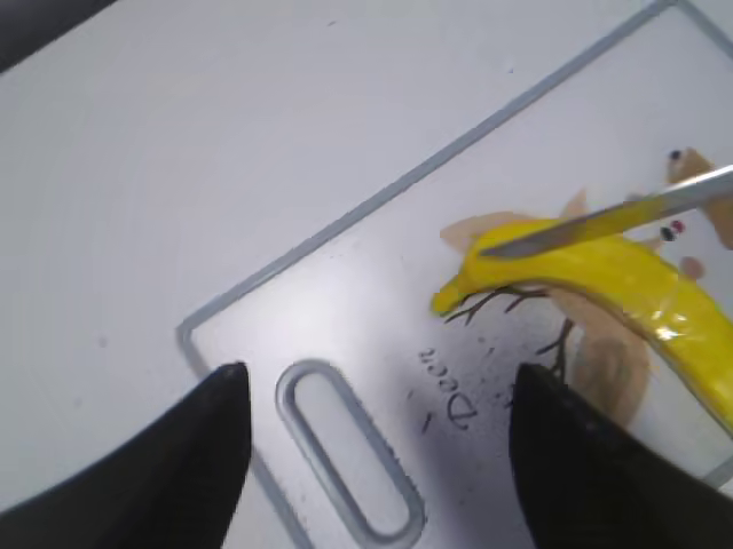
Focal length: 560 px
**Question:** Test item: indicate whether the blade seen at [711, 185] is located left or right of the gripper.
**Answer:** The answer is right.

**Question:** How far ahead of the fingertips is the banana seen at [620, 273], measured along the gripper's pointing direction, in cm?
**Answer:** Looks like 15 cm.

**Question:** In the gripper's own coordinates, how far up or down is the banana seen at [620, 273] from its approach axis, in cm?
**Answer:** The gripper's vertical error to the banana seen at [620, 273], expressed in its own frame, is 3 cm down.

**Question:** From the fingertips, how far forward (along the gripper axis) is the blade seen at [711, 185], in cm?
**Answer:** 20 cm.

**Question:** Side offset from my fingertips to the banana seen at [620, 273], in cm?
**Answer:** 11 cm right to line up with the banana seen at [620, 273].

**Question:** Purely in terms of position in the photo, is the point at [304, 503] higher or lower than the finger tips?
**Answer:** In the photo, the point at [304, 503] appears lower than the finger tips.

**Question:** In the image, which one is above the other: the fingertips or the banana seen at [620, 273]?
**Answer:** In the image, the banana seen at [620, 273] is above the fingertips.

